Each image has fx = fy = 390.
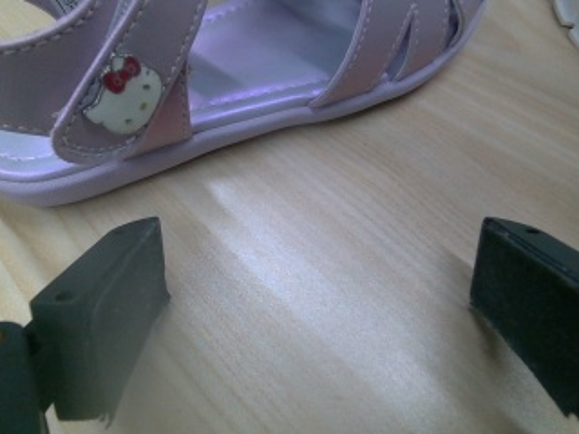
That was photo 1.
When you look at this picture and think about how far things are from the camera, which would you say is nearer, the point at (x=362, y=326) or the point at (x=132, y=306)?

Going with the point at (x=132, y=306).

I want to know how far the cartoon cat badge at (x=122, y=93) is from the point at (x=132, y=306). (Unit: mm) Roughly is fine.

Straight line: 41 mm.

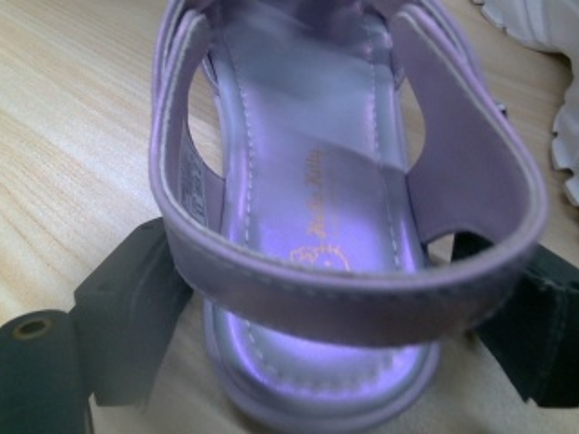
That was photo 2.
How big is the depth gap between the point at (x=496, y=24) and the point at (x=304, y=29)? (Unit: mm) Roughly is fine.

Just about 52 mm.

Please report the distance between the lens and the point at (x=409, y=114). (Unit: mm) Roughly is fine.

130 mm or so.

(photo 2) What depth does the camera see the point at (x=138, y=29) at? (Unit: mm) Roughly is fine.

I'd estimate 161 mm.

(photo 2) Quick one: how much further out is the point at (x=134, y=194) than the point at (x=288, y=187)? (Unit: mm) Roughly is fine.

About 23 mm further away.

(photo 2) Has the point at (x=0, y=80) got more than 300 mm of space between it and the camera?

no

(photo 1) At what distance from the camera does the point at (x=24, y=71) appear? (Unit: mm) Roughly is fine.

69 mm or so.

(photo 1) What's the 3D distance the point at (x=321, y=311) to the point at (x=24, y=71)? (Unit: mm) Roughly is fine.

Roughly 81 mm.

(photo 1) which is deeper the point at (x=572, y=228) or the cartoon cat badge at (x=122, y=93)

My answer is the point at (x=572, y=228).

